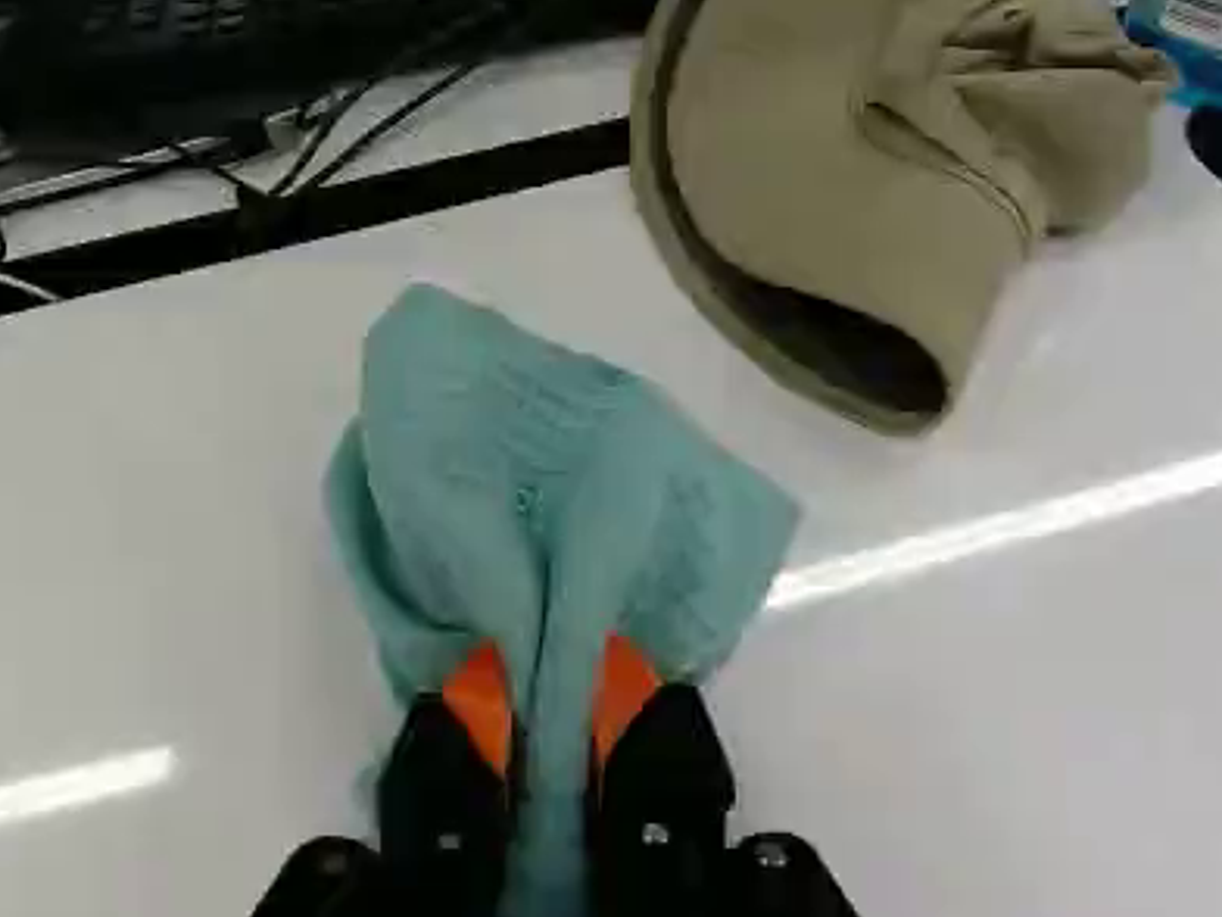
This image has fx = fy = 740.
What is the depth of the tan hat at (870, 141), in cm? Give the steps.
Real size ~ 21.1 cm
Endpoints: (670, 268), (1095, 0)
Apparent size = sqrt((1095 - 670)**2 + (268 - 0)**2) = 502 px
Depth = focal length * real size / apparent size = 740 * 21.1 / 502 = 31.1 cm
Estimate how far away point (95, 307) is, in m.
0.305
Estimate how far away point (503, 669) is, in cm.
14.0
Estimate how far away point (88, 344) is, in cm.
29.5
